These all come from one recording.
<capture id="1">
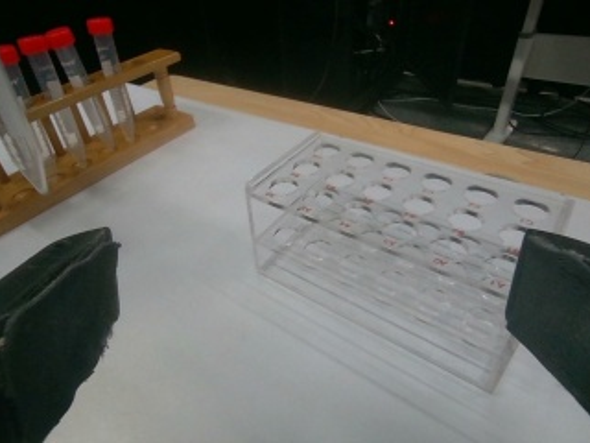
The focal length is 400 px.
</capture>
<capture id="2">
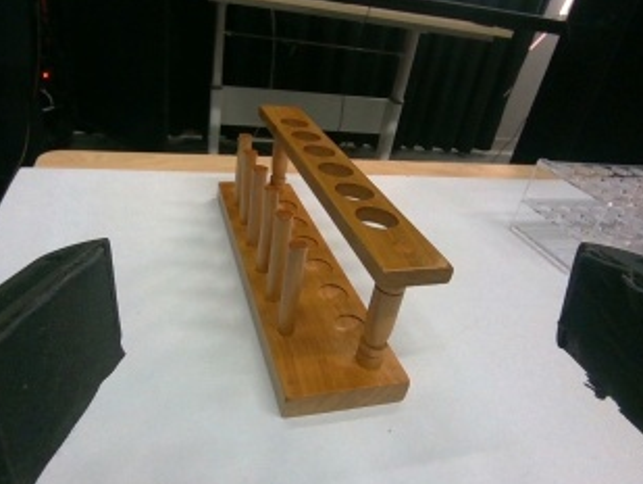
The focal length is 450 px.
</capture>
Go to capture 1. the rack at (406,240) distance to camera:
19.7 centimetres
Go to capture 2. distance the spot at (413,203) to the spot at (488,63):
232.2 centimetres
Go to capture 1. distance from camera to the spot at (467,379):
21.3 centimetres
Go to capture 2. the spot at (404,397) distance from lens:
24.2 centimetres
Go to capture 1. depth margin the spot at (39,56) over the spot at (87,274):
24.6 centimetres
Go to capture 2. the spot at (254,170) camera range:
29.3 centimetres
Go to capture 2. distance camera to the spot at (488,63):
245.3 centimetres
